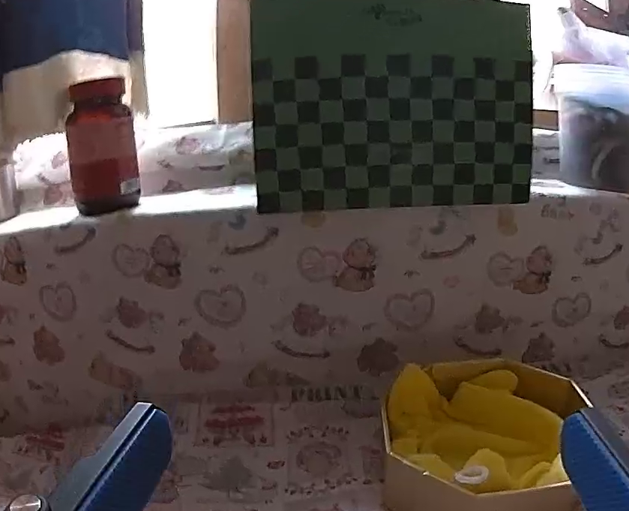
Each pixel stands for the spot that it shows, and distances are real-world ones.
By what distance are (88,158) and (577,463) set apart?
342 millimetres

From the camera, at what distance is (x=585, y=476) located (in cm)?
8.0

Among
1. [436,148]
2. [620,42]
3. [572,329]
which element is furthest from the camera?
[620,42]

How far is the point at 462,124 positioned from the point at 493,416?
17.6cm

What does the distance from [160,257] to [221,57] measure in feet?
0.74

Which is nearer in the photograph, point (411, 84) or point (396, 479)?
point (396, 479)

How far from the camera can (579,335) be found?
330 millimetres

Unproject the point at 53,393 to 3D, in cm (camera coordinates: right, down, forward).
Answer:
(-22.6, 11.4, 33.7)

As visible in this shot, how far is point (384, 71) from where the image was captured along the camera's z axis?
25.0cm

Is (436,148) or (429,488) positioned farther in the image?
(436,148)

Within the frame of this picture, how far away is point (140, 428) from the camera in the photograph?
0.303ft

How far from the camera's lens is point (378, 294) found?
31.7 cm

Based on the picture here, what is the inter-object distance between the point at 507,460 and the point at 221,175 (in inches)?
12.44

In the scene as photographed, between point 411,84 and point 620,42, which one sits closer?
point 411,84

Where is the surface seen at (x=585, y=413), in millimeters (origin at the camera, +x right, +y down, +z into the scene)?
(62, 36, 89)

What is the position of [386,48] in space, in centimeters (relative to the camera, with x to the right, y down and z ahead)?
(3.9, -12.0, 24.6)

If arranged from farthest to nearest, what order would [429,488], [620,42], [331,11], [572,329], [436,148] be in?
1. [620,42]
2. [572,329]
3. [436,148]
4. [331,11]
5. [429,488]

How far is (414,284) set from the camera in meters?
0.32

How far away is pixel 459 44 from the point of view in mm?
244

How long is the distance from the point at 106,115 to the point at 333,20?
183mm

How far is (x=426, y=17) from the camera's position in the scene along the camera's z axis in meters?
0.24

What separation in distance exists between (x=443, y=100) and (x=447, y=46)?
3.4 cm

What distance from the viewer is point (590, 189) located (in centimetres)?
32.2
